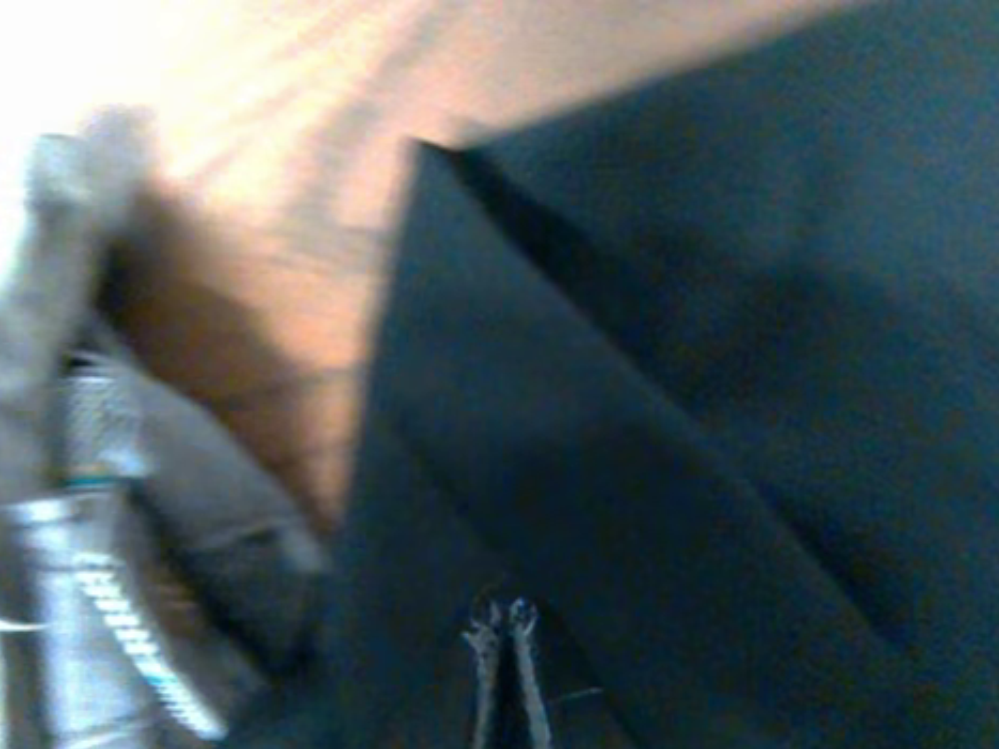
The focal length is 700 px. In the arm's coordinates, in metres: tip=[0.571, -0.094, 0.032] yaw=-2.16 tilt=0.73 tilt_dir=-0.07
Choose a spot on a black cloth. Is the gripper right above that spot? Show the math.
Black cloth: at (775, 414)
Going straight down, the gripper lands at: (570, 604)
Offset right in the image ~ 0.035 m
Offset up in the image ~ 0.032 m
Image right, in the arm's axes = (cos(yaw), sin(yaw)) = (cos(-2.16), sin(-2.16)) = (-0.556, -0.831)
Image up, in the arm's axes = (-sin(yaw), cos(yaw)) = (0.831, -0.556)
Move = offset right * image right + offset up * image up = 0.035 * (-0.556, -0.831) + 0.032 * (0.831, -0.556) = (0.007, -0.047) m
Target = tip + move = (0.571, -0.094) + (0.007, -0.047) = (0.578, -0.141) m
Length of the move = sqrt(0.007**2 + (-0.047)**2) = 0.048 m
Lined up (within 0.02 m)? 0.048 >= 0.02, so no
